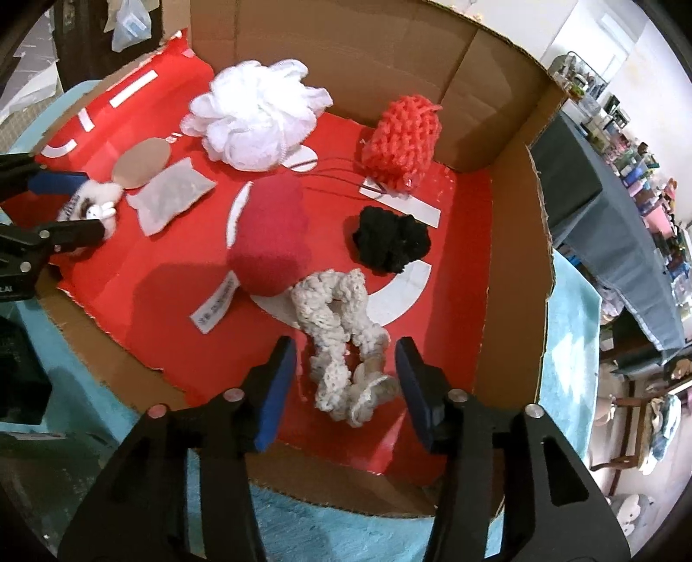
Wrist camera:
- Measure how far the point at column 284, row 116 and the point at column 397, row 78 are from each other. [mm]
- 105 mm
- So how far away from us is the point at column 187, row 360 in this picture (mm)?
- 114 mm
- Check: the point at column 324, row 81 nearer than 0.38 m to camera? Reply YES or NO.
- YES
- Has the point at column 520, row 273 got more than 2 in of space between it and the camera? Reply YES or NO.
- YES
